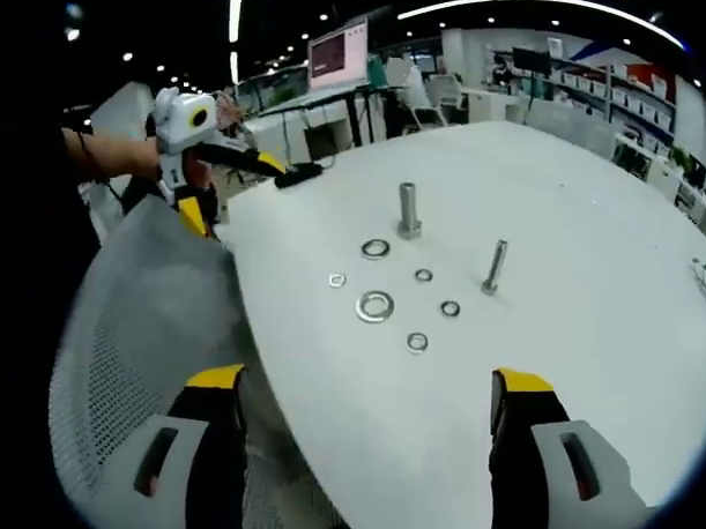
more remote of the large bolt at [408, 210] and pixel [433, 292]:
the large bolt at [408, 210]
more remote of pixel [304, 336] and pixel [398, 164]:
pixel [398, 164]
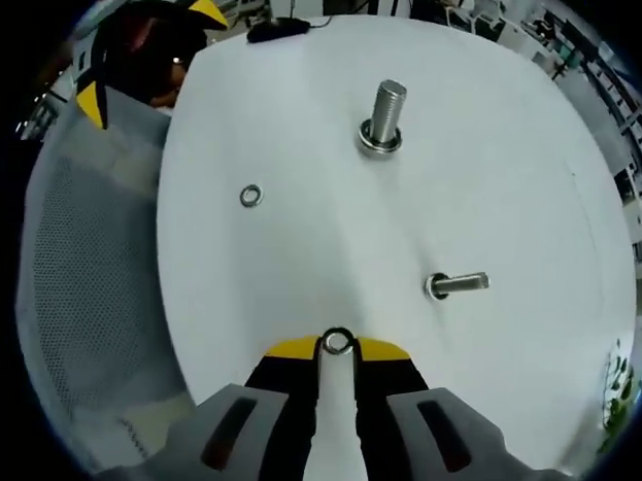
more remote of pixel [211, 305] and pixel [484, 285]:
pixel [211, 305]
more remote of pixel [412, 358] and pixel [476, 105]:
pixel [476, 105]
